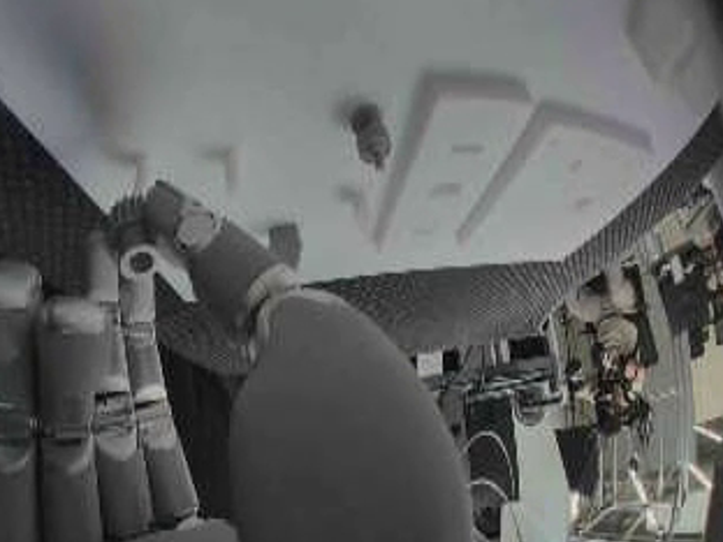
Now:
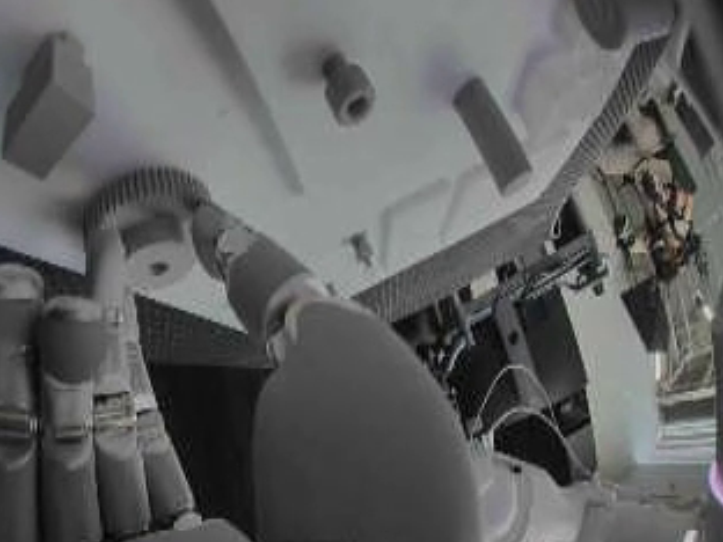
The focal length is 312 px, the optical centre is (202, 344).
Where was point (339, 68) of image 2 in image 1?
moved
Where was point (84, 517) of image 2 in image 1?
on the gripper
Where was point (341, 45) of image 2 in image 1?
moved
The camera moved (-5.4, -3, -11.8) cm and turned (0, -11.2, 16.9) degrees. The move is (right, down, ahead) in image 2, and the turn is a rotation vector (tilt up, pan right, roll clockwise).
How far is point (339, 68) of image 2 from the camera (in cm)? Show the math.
In image 1: it moved, so can't triangulate
Depth by eye ≈ 6.9 cm
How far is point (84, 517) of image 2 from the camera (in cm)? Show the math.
In image 1: it moves with the camera, so can't triangulate
Depth by eye ≈ 7.6 cm
